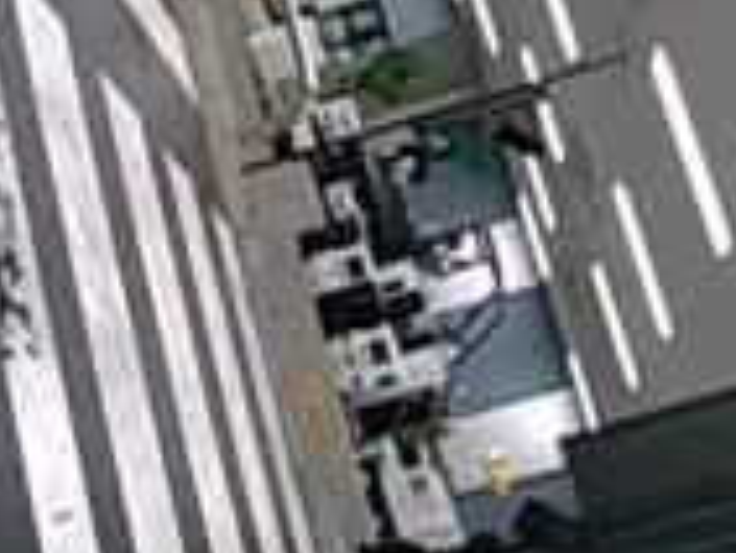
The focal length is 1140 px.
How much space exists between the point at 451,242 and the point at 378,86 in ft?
4.32

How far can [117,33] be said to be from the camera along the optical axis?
209.35 inches

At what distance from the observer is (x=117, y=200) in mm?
4311

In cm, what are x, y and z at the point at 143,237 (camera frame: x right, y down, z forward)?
(-90.6, -15.9, 452.0)

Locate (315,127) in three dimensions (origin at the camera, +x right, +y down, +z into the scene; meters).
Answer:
(-0.401, -1.028, 8.171)

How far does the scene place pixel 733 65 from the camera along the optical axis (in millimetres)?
5858

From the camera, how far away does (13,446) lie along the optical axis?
2.63 m

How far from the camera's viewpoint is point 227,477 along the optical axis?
4.80 m

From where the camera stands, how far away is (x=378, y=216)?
8.70 meters

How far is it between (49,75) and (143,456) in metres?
1.35

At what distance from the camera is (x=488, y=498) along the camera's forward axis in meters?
8.81

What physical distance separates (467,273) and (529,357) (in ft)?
2.62

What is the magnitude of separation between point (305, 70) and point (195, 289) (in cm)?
315.1

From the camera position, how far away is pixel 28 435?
2747 mm

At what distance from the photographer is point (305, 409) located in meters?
7.62

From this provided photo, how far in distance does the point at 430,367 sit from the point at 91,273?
5.46 metres

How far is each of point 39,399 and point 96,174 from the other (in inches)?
54.29

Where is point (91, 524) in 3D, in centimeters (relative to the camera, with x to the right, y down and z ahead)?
(-75.5, 67.7, 298.9)
